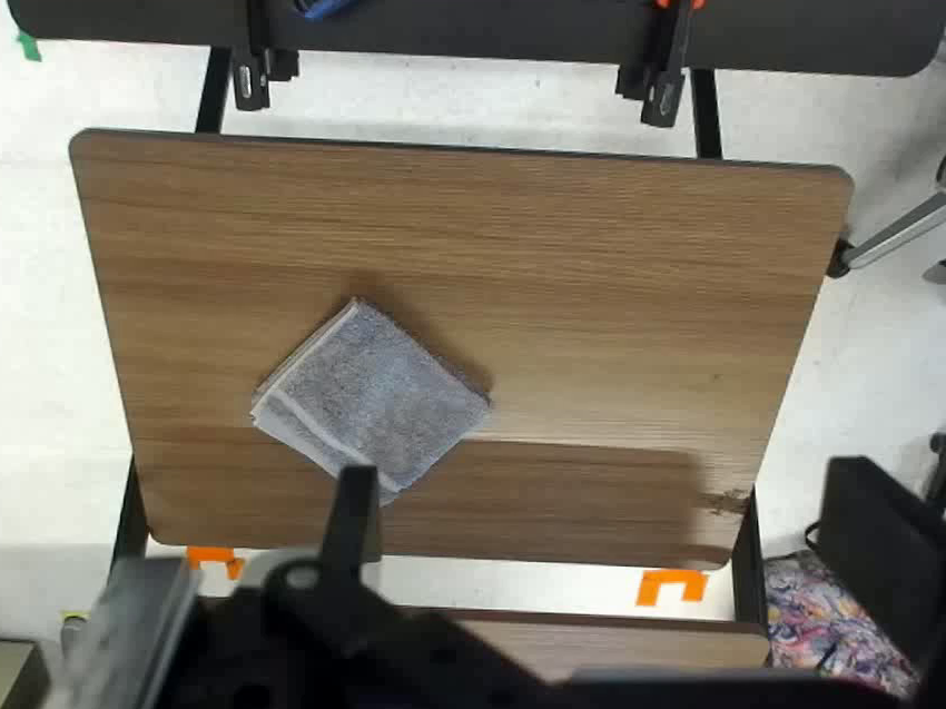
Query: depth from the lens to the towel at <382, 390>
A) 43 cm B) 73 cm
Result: B)
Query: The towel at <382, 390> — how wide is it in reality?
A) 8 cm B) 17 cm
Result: B)
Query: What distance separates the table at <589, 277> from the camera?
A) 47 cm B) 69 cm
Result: B)
